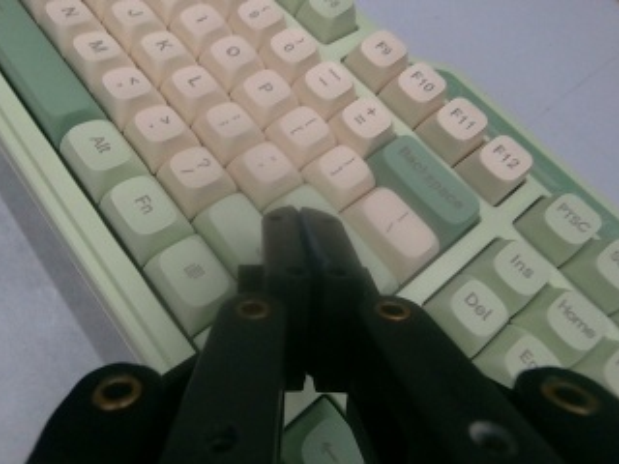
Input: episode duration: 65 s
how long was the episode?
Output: The episode lasted 65 s.
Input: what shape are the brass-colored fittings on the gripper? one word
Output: Round
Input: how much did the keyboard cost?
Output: Can't tell from the photo.
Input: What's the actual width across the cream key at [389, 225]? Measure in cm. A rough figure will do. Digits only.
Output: 2
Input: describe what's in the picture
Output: A black gripper is over a green and cream keyboard sitting on a pale surface.
